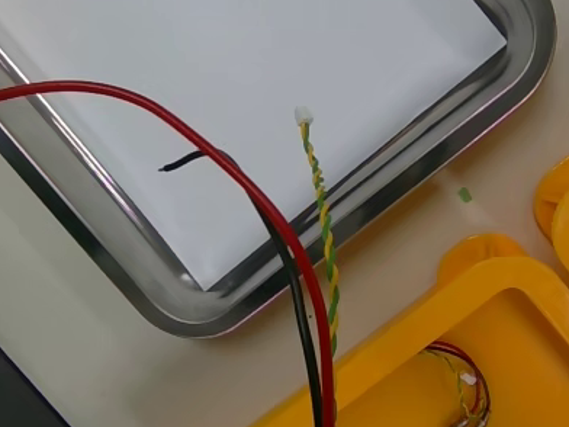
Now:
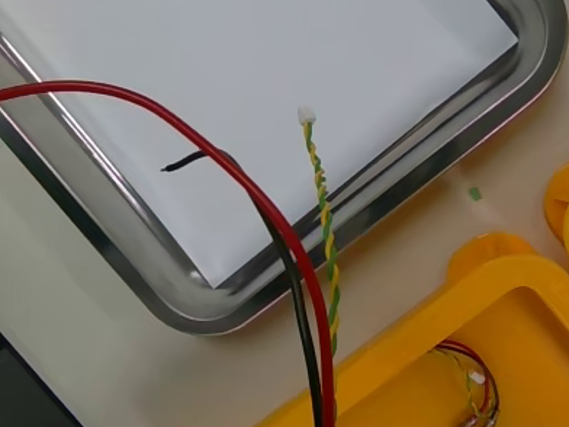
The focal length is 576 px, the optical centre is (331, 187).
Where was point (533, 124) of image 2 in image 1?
[522, 125]
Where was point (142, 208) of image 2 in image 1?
[134, 212]
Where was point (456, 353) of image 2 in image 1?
[447, 354]
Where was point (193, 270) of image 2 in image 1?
[184, 273]
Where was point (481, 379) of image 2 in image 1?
[472, 380]
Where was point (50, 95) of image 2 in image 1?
[39, 97]
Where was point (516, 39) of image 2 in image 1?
[504, 42]
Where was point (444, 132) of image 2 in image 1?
[434, 134]
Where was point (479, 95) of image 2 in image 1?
[469, 97]
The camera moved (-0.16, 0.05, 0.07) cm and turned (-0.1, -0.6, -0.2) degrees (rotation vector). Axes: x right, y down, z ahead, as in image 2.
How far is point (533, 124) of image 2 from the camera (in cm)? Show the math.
In image 1: (522, 125)
Lens distortion: small
With the camera's turn undone = (522, 125) rotated by (0.1, 0.6, 0.2) degrees = (529, 124)
Disparity in x = 529 - 533 = -4 px, too small to triangulate
Depth ≈ 29.5 cm
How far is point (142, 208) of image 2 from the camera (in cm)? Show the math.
In image 1: (134, 212)
Lens distortion: small
With the camera's turn undone = (134, 212) rotated by (0.1, 0.6, 0.2) degrees = (141, 210)
Disparity in y = 210 - 208 = 2 px, too small to triangulate
Depth ≈ 32.5 cm
